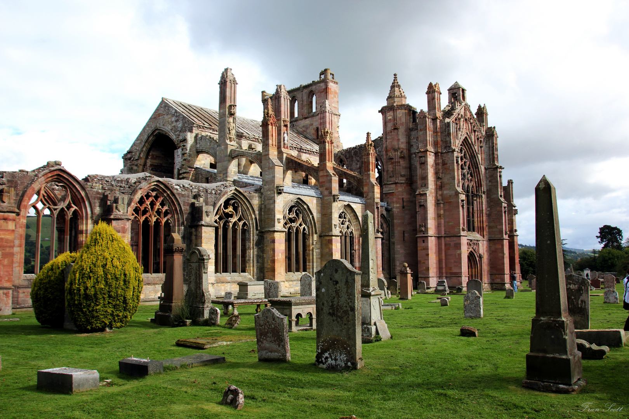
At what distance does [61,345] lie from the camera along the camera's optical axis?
911 centimetres

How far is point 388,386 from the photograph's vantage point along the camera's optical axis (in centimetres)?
603

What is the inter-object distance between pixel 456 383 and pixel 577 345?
273cm

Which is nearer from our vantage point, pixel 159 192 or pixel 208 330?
pixel 208 330

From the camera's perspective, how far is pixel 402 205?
3031 centimetres

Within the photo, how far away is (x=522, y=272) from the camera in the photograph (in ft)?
166

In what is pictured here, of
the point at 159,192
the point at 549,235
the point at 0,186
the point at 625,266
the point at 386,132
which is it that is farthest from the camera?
the point at 625,266

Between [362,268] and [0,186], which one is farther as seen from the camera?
[0,186]

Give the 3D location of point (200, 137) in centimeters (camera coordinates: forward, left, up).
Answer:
(2472, 610, 389)

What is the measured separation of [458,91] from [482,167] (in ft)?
18.7

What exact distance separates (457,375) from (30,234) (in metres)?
76.9

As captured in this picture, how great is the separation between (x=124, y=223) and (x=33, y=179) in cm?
313

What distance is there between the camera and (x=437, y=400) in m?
5.40

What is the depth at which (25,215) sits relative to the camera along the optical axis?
14.9m

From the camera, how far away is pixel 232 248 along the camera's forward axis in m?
22.6

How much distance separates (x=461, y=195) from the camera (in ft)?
96.2

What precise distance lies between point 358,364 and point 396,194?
24.2 metres

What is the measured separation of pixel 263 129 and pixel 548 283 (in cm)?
1823

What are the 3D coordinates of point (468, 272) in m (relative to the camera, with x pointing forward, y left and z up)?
(30.66, -10.26, -4.23)

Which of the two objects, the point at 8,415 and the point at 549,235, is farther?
the point at 549,235

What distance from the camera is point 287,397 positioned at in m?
5.66

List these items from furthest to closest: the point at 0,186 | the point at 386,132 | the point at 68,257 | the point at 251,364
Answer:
1. the point at 386,132
2. the point at 0,186
3. the point at 68,257
4. the point at 251,364

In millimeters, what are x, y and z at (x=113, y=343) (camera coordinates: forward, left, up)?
(9352, 4075, -2734)
